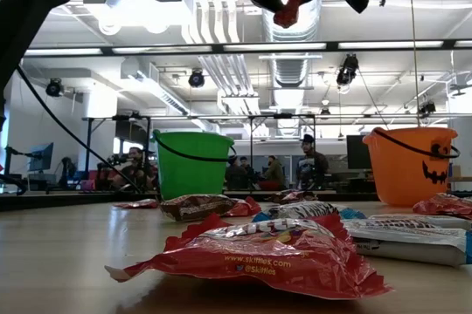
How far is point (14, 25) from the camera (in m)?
0.394
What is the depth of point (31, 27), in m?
0.420
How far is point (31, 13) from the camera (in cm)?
41.0
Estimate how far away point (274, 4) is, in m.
0.498
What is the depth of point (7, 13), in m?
0.393
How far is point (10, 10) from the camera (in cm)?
39.4
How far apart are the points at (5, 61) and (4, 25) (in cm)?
4.8
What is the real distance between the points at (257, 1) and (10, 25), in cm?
36.0
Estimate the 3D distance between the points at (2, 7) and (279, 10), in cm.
40.2
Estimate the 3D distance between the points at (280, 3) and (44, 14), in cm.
36.8
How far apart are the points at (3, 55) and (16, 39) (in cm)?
2.8
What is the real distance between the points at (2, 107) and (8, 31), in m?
0.105
